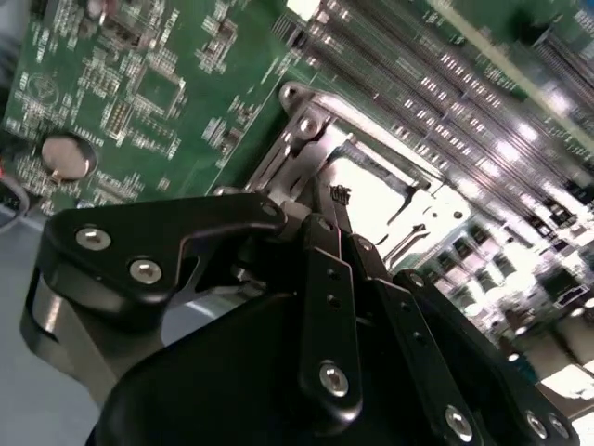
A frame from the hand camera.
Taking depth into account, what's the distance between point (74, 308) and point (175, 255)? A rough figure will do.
2 cm

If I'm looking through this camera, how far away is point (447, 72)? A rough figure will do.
14 cm

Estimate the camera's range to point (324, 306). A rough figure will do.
8 cm

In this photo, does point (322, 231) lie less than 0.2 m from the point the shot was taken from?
yes

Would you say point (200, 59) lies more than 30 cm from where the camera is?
no

